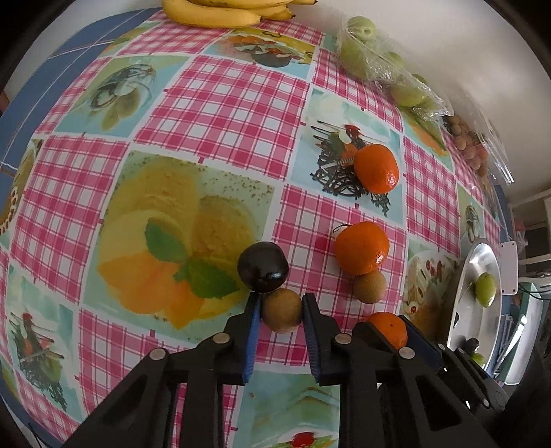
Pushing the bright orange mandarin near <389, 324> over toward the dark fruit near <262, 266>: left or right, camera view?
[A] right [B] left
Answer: [B]
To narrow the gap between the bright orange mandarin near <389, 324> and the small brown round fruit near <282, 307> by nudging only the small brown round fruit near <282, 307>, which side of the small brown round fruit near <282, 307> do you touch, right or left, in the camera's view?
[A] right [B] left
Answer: [B]
